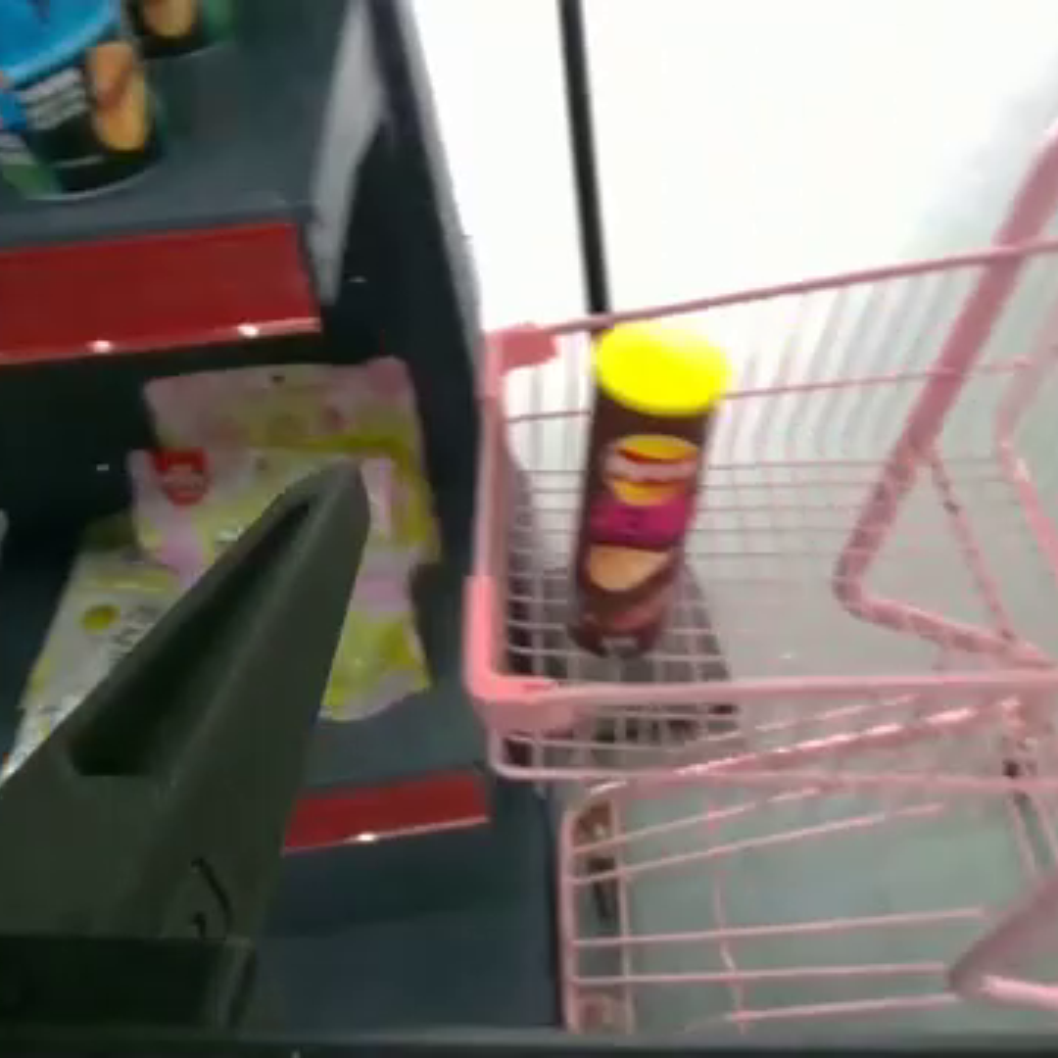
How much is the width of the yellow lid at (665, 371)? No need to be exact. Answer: Looks like 7 cm.
